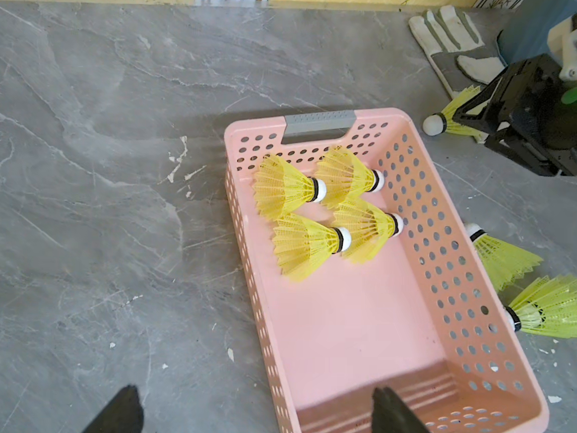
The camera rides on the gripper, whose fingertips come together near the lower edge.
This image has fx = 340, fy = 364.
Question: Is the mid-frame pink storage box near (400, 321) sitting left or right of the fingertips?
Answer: From what I can see, right.

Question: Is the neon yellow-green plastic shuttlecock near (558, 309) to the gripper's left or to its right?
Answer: Right, no doubt.

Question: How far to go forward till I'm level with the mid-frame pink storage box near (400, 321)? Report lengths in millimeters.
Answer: Around 211 millimeters to go.

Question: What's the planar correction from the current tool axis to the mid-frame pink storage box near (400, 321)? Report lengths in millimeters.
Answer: To line the gripper up with the mid-frame pink storage box near (400, 321) in its own frame, it should move 161 millimeters to the right and 170 millimeters down.

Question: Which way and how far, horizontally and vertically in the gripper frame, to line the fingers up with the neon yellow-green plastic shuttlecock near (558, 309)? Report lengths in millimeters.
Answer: It's 321 millimeters to the right and 152 millimeters down in the gripper's frame.

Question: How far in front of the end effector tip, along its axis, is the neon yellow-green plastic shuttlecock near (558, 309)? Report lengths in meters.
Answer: 0.208 meters or so.

